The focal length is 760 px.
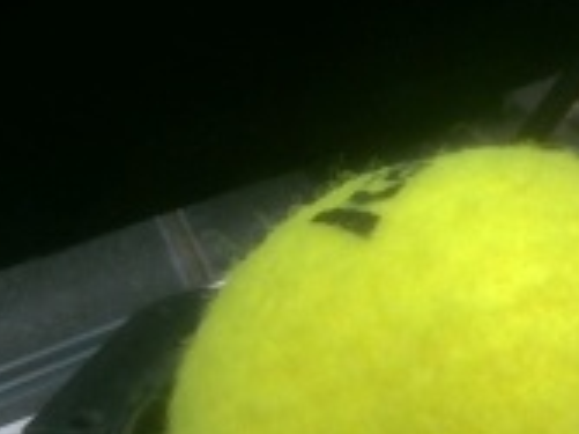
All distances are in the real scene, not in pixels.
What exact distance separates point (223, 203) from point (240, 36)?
1.510ft

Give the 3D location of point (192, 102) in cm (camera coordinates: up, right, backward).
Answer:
(15.7, -13.0, -110.0)

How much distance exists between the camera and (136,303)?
1.288 metres

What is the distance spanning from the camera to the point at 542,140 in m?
1.371

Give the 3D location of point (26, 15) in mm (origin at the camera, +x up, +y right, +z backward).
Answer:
(229, -298, -946)

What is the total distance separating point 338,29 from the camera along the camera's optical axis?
43.49 inches

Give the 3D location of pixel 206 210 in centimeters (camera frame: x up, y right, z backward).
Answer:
(1.0, -14.9, -145.3)

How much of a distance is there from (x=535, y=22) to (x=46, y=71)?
0.746 metres

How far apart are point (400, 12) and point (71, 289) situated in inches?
27.99

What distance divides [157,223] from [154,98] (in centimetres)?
40.7

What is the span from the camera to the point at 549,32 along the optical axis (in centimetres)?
124.8

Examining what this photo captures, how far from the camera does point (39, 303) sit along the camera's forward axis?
1321 mm

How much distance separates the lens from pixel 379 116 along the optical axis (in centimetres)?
124.2

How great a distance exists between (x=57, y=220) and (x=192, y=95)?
0.892ft

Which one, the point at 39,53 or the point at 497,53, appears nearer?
the point at 39,53

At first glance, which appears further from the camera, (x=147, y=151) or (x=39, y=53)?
(x=147, y=151)

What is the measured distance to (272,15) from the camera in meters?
1.052

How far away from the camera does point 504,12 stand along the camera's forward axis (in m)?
1.185

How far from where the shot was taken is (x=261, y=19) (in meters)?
1.049

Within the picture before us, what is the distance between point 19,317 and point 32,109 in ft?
1.412
